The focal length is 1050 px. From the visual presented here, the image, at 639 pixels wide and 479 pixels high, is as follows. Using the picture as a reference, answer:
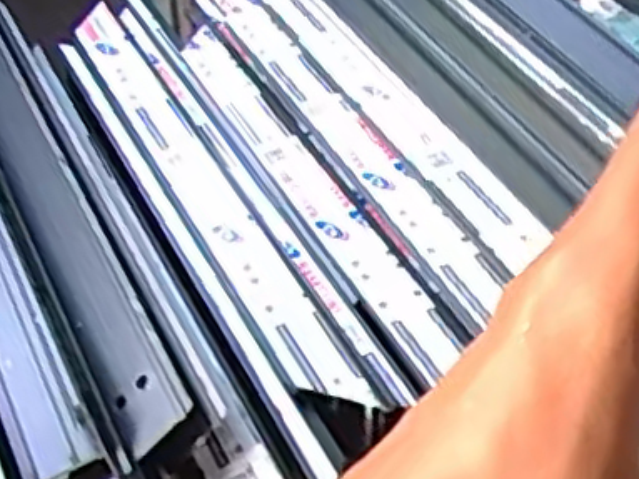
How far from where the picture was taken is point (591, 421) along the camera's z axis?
238mm

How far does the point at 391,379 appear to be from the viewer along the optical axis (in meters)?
0.721

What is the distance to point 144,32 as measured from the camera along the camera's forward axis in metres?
1.033

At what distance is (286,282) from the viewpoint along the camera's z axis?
793 mm

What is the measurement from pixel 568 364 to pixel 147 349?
487 mm

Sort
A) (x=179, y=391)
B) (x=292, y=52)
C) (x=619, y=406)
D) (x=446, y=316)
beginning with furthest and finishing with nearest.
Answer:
(x=292, y=52)
(x=446, y=316)
(x=179, y=391)
(x=619, y=406)

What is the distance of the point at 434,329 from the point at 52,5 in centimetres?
90.8

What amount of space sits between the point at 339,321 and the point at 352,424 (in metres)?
0.086

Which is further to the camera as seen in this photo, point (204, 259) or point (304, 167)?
point (304, 167)

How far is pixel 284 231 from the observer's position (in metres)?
0.835

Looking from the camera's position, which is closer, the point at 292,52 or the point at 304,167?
the point at 304,167

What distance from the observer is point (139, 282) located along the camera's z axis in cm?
77.9

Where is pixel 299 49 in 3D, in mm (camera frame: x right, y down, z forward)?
(-19, -178, 987)

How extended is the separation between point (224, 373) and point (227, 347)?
0.030 metres

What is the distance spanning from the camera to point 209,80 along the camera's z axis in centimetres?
96.9

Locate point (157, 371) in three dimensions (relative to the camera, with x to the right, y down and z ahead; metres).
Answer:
(-0.106, 0.086, 0.683)

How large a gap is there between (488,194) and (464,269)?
73 millimetres

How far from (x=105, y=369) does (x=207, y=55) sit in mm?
388

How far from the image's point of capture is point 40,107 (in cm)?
94.9

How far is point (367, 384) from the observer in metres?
0.722

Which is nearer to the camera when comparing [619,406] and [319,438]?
[619,406]

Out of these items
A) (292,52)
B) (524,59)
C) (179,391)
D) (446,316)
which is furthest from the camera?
(524,59)

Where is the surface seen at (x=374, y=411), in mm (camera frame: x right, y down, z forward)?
(37, 117, 715)
